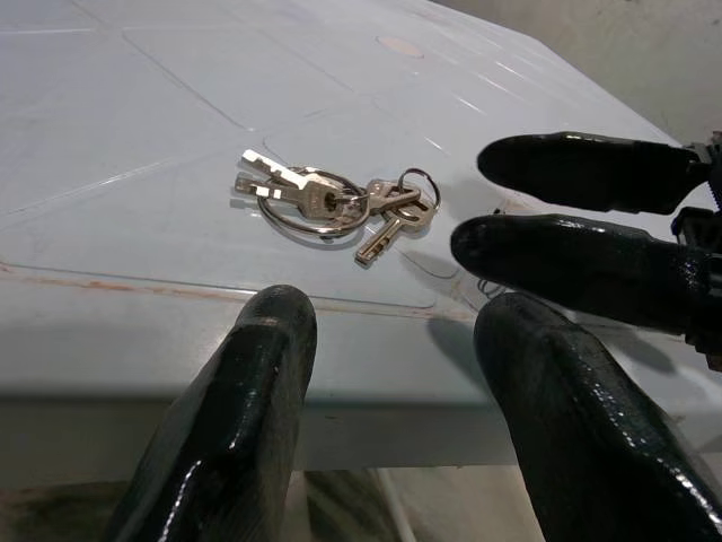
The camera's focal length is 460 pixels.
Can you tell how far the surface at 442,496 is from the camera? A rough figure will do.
864 millimetres.

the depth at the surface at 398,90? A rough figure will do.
325 millimetres.

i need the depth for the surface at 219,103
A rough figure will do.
221 millimetres.

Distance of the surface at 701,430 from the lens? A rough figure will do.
163 millimetres.

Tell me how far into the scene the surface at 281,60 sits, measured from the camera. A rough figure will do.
297 millimetres.

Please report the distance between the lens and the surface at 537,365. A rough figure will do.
76 millimetres.

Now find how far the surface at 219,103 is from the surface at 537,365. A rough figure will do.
200 millimetres.

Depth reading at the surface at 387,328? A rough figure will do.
144 millimetres.

